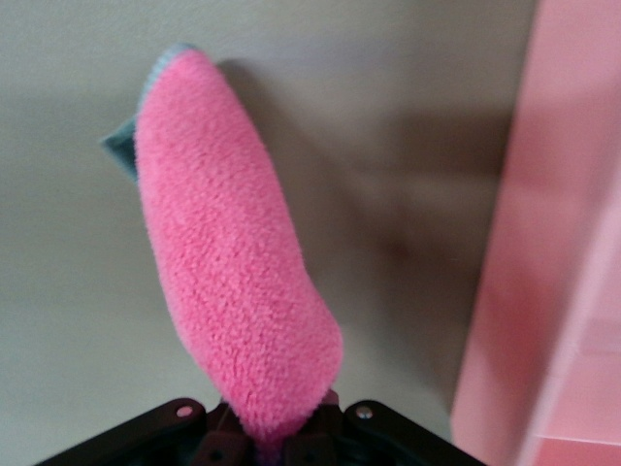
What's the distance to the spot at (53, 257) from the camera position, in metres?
0.255 metres
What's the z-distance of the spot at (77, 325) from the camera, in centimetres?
27.9 centimetres
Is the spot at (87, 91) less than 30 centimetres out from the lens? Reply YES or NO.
YES
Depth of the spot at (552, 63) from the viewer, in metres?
0.148 metres
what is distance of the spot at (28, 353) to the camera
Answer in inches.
11.7 inches
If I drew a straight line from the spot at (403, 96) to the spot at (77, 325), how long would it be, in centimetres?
27.7 centimetres
